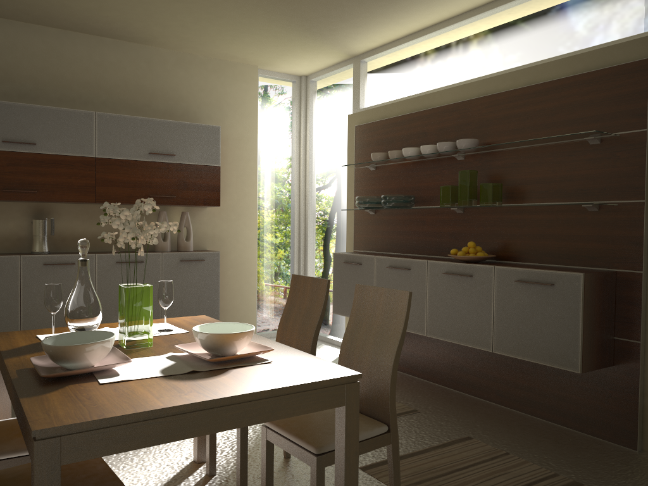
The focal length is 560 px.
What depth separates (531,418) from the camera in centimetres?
379

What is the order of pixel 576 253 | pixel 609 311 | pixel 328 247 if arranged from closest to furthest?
1. pixel 609 311
2. pixel 576 253
3. pixel 328 247

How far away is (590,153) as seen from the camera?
3462 millimetres

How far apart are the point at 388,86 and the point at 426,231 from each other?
1.53 m

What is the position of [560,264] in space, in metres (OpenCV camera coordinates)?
(1.54, 0.14, 3.64)

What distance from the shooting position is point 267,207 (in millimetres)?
6308

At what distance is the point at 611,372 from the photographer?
336cm

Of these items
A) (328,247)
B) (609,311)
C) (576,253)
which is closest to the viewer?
(609,311)

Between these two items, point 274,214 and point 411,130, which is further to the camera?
point 274,214

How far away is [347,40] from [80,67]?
2.43 metres

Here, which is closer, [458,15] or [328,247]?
[458,15]

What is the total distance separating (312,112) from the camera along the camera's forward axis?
20.9ft

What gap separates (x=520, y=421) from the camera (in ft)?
12.2

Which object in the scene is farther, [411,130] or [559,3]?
[411,130]

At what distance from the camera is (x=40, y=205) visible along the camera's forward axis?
493 cm

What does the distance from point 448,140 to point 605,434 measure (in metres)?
2.34

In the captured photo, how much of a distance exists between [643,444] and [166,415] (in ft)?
9.64

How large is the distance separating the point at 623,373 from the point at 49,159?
449 cm

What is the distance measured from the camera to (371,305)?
252 cm

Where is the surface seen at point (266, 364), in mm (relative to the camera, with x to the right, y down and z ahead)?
(-207, 435, 2005)

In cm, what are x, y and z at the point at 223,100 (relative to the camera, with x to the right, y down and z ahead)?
(-105, -149, 584)

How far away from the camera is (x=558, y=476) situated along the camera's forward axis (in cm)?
291

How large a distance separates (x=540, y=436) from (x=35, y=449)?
9.88 ft
